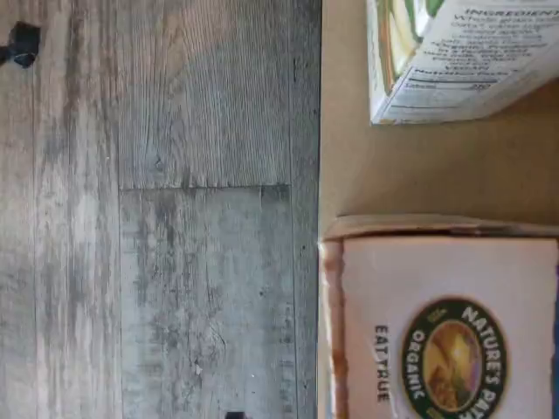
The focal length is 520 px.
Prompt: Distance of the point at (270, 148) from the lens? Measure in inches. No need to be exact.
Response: 15 in

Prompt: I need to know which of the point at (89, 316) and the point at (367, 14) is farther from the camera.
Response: the point at (89, 316)

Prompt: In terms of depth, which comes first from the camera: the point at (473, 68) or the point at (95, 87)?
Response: the point at (473, 68)

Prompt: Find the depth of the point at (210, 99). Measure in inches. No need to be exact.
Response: 16 in

